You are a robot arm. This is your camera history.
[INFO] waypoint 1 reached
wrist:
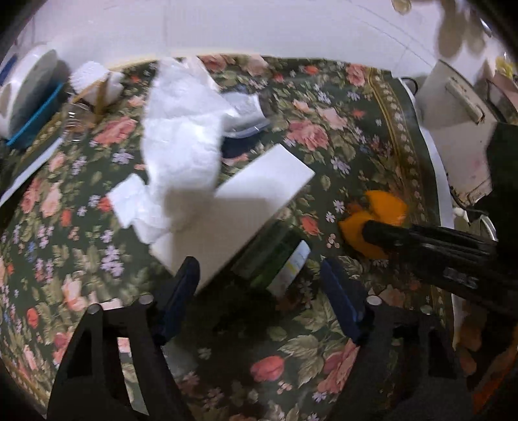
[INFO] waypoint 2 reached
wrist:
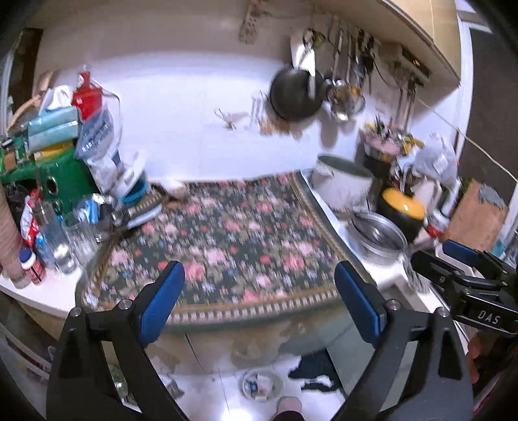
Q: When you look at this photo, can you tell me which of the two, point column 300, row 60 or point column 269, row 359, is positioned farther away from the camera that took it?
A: point column 269, row 359
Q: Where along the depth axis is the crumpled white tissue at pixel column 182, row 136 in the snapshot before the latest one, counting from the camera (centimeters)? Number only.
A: 10.7
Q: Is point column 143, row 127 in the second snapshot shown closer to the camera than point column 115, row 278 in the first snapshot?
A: no
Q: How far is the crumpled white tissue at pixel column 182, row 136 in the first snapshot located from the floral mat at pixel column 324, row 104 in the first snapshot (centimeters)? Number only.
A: 26.5
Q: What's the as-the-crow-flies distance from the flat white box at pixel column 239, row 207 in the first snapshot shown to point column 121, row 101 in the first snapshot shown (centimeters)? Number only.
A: 26.6
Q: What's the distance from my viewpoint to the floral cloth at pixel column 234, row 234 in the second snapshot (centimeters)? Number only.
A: 56.6
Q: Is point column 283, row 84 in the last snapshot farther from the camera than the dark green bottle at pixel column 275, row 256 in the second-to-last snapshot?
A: yes
